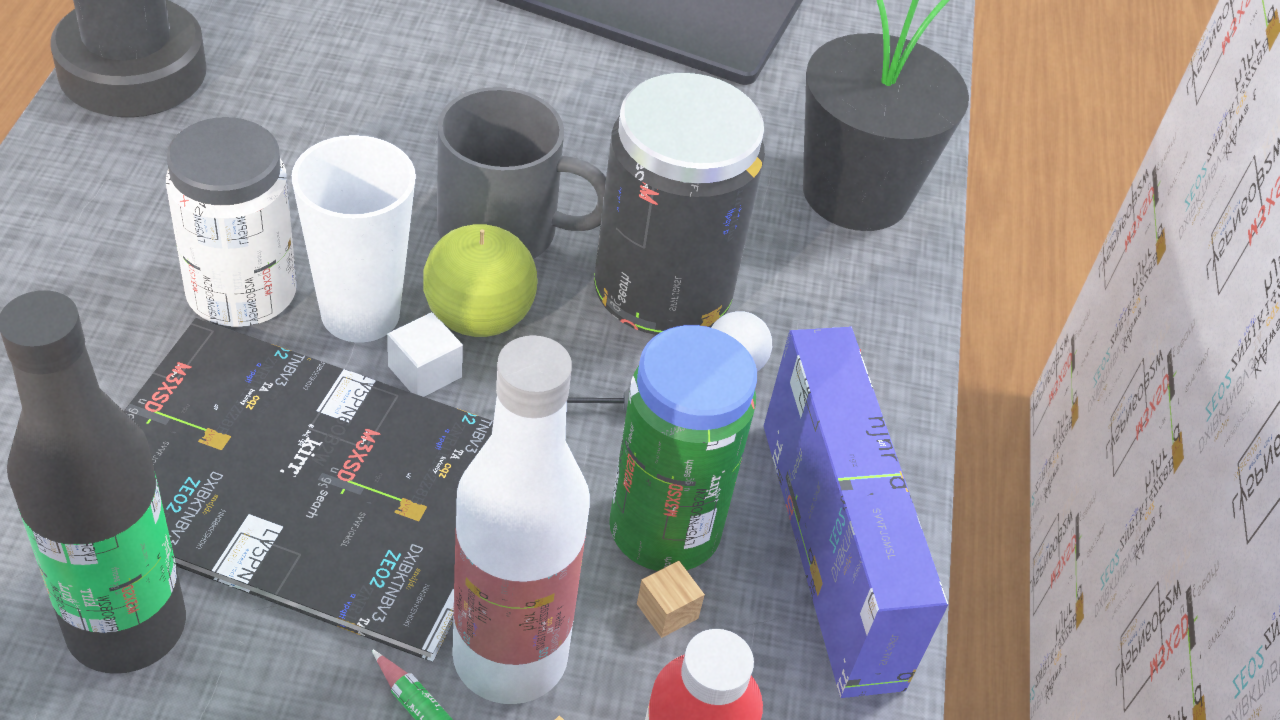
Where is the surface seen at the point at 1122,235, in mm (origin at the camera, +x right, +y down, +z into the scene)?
(510, -132, 1595)

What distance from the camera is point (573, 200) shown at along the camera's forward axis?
1.012m

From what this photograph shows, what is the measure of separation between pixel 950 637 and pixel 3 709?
110.9 cm

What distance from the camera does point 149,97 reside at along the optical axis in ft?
3.303

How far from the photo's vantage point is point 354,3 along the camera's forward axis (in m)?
1.126

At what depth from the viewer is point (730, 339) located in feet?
2.469

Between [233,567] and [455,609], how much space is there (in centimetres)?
13.4

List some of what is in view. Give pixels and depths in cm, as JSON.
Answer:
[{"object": "block", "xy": [425, 355], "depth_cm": 86.8}, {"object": "mug", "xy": [507, 191], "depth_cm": 91.5}]

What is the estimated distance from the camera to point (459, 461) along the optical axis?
0.849m

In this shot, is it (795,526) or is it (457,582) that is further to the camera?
(795,526)

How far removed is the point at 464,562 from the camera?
690 millimetres

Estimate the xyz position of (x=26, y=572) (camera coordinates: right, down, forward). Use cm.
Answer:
(-31.9, 11.0, 78.4)

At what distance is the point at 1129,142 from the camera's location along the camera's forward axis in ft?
7.277

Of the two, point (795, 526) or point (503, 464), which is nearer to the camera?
point (503, 464)

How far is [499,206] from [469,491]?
0.301 metres

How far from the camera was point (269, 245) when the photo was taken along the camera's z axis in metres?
0.865

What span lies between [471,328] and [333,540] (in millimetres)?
158

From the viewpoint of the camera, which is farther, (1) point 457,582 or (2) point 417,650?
(2) point 417,650
